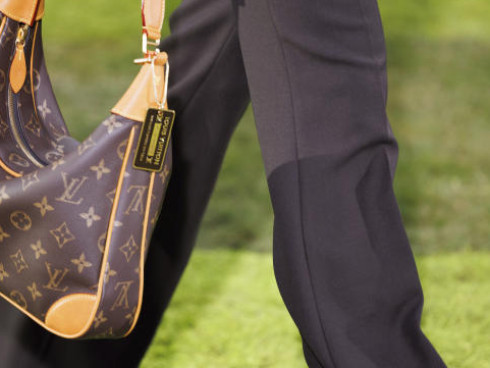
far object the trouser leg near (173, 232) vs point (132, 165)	The trouser leg near (173, 232).
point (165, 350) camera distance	2.01 m.
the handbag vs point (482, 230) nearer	The handbag.
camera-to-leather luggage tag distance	1.44 m.
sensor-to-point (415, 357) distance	1.42 m.
